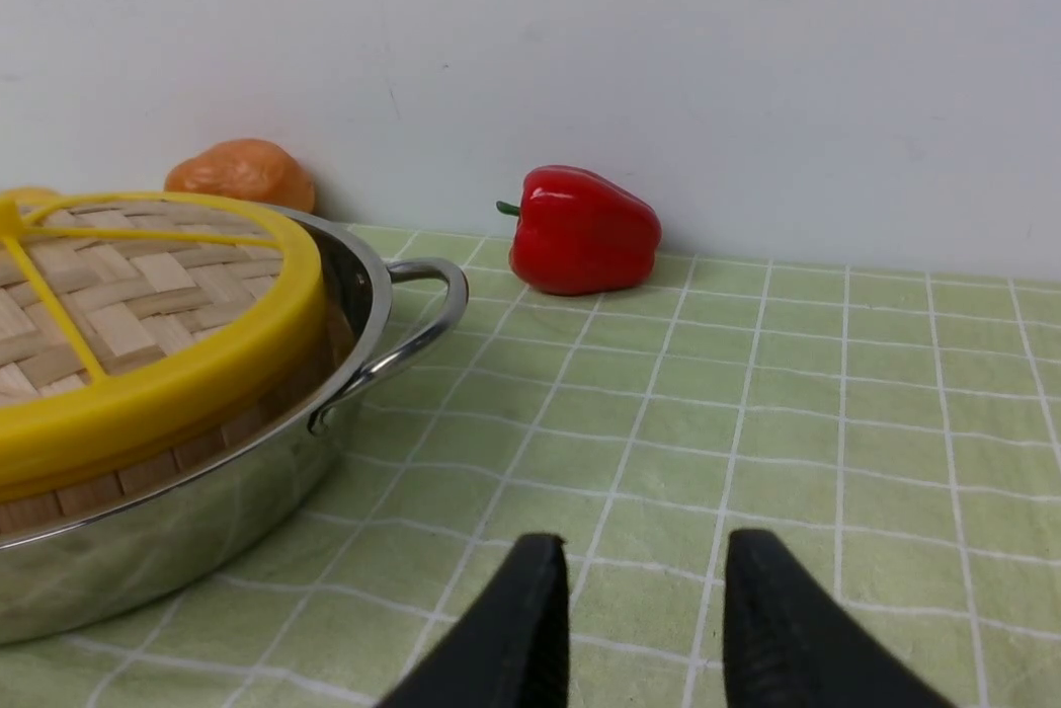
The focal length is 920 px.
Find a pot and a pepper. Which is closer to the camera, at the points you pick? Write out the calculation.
Pot: at (47, 579), depth ≈ 30.0 cm
Pepper: at (586, 238), depth ≈ 53.2 cm
Comparison: 30.0 < 53.2
Answer: pot
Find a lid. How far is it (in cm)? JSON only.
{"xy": [137, 299], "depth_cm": 34.8}
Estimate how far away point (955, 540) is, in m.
0.377
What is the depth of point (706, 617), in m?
0.342
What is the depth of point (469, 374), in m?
0.487
